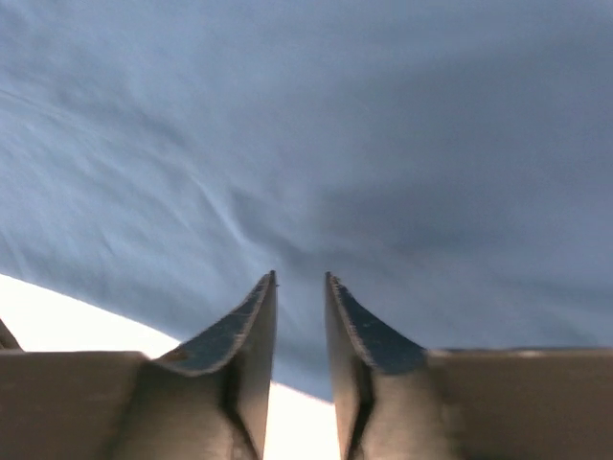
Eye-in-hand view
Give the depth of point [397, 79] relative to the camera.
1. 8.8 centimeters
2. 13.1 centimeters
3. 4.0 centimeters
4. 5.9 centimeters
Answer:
2. 13.1 centimeters
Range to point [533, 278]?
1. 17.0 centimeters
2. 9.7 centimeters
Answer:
1. 17.0 centimeters
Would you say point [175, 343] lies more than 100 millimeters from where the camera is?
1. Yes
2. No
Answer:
1. Yes
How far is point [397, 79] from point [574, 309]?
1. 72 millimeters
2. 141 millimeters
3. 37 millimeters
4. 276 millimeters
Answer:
2. 141 millimeters
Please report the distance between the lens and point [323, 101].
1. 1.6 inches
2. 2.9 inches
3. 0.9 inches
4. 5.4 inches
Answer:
4. 5.4 inches
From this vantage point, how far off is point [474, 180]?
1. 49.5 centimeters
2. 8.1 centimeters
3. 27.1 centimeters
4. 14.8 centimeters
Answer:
4. 14.8 centimeters
